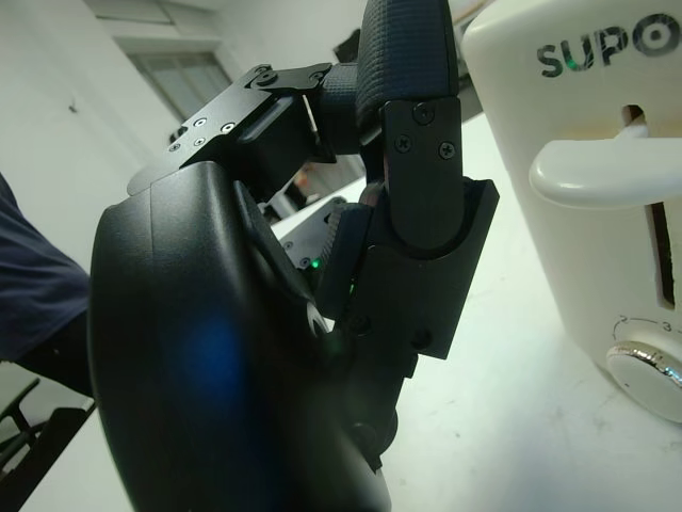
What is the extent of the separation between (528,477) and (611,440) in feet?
0.114

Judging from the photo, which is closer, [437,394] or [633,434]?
[633,434]

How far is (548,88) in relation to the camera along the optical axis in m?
0.070

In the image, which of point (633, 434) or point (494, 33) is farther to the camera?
point (633, 434)

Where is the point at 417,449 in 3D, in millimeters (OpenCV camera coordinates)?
(44, 105, 165)

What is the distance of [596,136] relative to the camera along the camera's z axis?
0.226ft

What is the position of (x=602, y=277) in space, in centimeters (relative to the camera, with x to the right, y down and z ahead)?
(8.2, 0.9, 9.6)

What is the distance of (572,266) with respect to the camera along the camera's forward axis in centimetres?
10.5

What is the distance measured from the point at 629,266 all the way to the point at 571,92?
5.1 centimetres

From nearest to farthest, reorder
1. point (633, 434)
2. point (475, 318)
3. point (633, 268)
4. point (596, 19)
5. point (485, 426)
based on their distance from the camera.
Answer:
1. point (596, 19)
2. point (633, 268)
3. point (633, 434)
4. point (485, 426)
5. point (475, 318)

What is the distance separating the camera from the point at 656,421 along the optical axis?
11.2 centimetres

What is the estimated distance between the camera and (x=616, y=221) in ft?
0.263

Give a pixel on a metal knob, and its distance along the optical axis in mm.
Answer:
(645, 366), 86 mm

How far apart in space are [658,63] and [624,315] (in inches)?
3.02

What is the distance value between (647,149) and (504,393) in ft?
0.455

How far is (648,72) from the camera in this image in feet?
0.175

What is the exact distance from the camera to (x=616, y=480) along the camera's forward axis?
4.24 inches

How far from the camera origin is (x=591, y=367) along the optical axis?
0.466 ft
